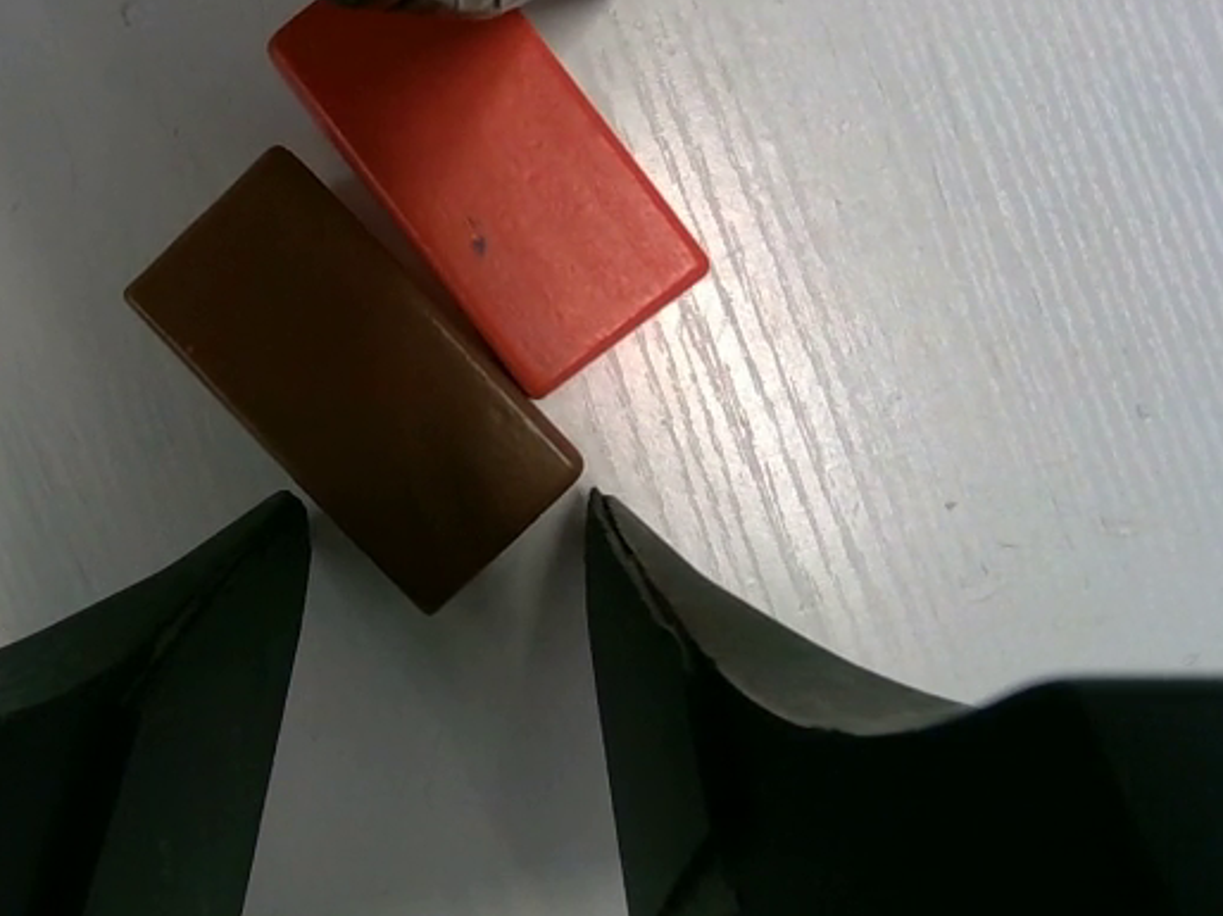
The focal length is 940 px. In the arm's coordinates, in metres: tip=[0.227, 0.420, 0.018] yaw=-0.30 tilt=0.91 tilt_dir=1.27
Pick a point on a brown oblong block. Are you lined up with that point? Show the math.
Brown oblong block: pixel (405, 434)
Going straight down, the gripper lands at: (444, 517)
Gap right in the image ≈ -0.004 m
Gap up in the image ≈ 0.013 m
Image right, in the arm's axes = (cos(yaw), sin(yaw)) = (cos(-0.30), sin(-0.30)) = (0.955, -0.296)
Image up, in the arm's axes = (-sin(yaw), cos(yaw)) = (0.296, 0.955)
Move = gap right × image right + gap up × image up = -0.004 × (0.955, -0.296) + 0.013 × (0.296, 0.955) = (0.000, 0.014) m
Goal = tip + move = (0.227, 0.420) + (0.000, 0.014) = (0.227, 0.434) m
Distance to move = √(0.000² + 0.014²) = 0.014 m
Lined up (within 0.02 m)? 0.014 < 0.02, so yes
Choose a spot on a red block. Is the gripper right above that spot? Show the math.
Red block: pixel (460, 115)
Going straight down, the gripper lands at: (444, 517)
Gap right in the image ≈ 0.003 m
Gap up in the image ≈ 0.054 m
Image right, in the arm's axes = (cos(yaw), sin(yaw)) = (cos(-0.30), sin(-0.30)) = (0.955, -0.296)
Image up, in the arm's axes = (-sin(yaw), cos(yaw)) = (0.296, 0.955)
Move = gap right × image right + gap up × image up = 0.003 × (0.955, -0.296) + 0.054 × (0.296, 0.955) = (0.019, 0.051) m
Goal = tip + move = (0.227, 0.420) + (0.019, 0.051) = (0.246, 0.471) m
Distance to move = √(0.019² + 0.051²) = 0.054 m
Lined up (within 0.02 m)? 0.054 ≥ 0.02, so no
